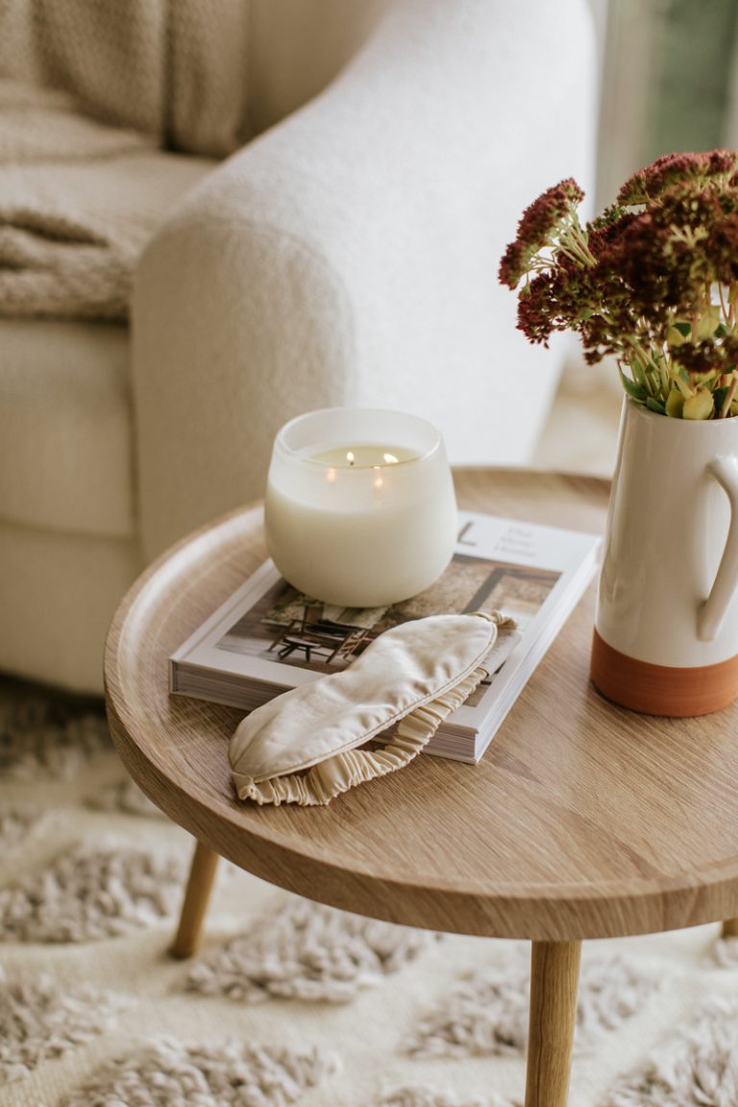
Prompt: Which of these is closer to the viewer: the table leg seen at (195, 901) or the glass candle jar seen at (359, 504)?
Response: glass candle jar

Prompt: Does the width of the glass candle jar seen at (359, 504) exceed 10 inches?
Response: No.

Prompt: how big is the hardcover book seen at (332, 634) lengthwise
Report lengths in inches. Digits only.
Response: 10.1

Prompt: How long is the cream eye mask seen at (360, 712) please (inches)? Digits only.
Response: 6.9

